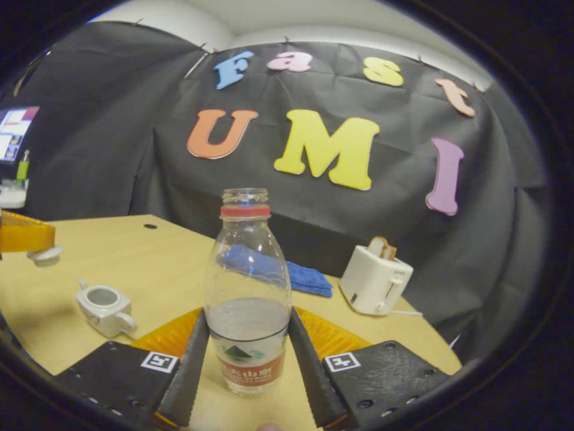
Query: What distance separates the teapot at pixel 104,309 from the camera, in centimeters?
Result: 13 centimeters.
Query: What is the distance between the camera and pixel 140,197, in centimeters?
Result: Roughly 90 centimeters.
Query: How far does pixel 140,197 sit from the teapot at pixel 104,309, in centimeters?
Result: Roughly 102 centimeters in a straight line.
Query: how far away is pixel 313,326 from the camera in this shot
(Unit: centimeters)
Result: That's 10 centimeters.
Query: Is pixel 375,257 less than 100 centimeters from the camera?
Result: yes
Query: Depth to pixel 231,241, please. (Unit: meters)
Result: 0.11 meters, roughly.
